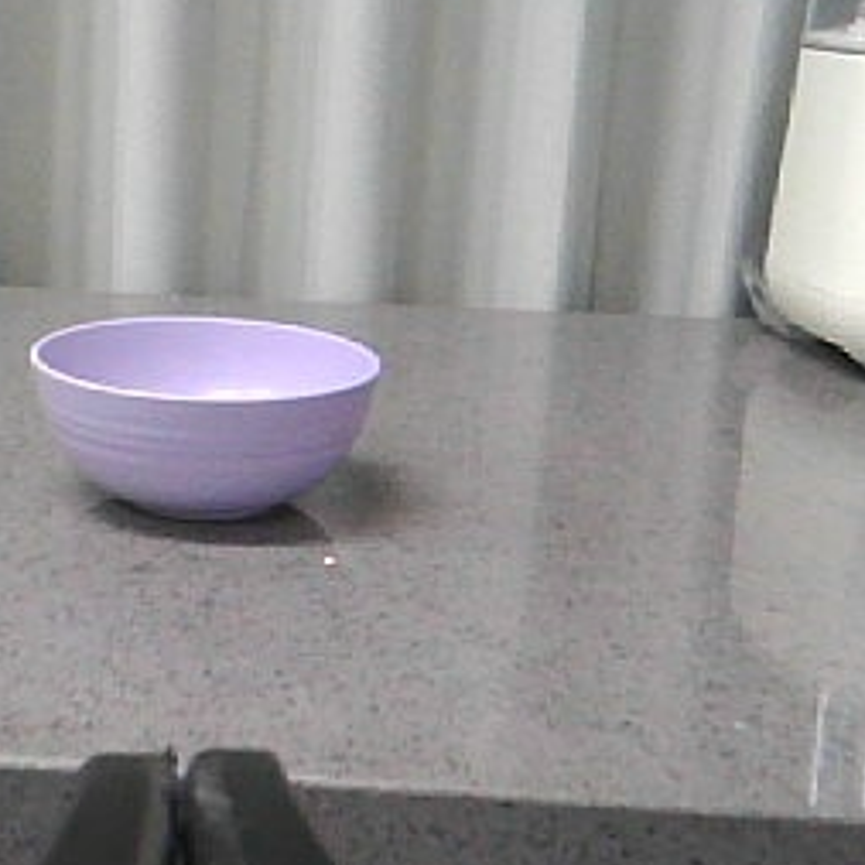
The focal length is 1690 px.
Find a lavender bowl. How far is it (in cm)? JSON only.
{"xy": [193, 418], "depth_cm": 58.2}
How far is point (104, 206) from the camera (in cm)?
106.3
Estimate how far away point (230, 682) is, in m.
0.50
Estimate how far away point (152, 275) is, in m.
1.06
